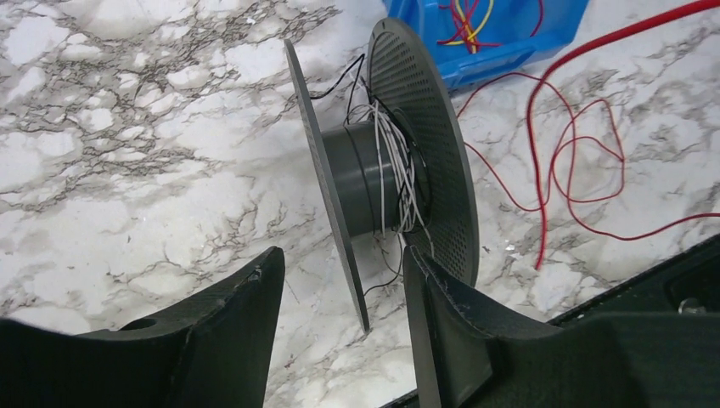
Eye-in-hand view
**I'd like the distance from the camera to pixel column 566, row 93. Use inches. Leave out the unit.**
15.4

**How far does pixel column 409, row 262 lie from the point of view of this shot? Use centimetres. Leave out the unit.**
13.5

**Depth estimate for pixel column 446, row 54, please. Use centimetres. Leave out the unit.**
37.8

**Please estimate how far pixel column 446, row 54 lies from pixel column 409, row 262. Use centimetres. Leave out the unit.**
30.9

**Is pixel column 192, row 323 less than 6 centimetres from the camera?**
Nope

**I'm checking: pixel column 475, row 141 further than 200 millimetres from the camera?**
Yep

